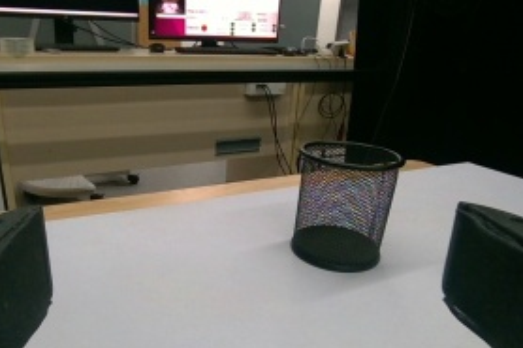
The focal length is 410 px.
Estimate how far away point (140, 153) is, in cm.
156.1
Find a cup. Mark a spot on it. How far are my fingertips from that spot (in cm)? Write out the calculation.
Where the fingertips would meet: pixel (238, 220), depth ≈ 11.4 cm
Cup: pixel (348, 170), depth ≈ 32.5 cm
Forward = object depth − fingertip depth = 32.5 − 11.4 = 21.1 cm
Right of the fingertips ≈ 10.6 cm
Down from the fingertips ≈ -2.6 cm
Distance = √(forward² + right² + down²) = √(21.1² + 10.6² + (-2.6)²) = 23.8 cm
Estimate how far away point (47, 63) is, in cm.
127.3
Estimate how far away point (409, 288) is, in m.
0.338
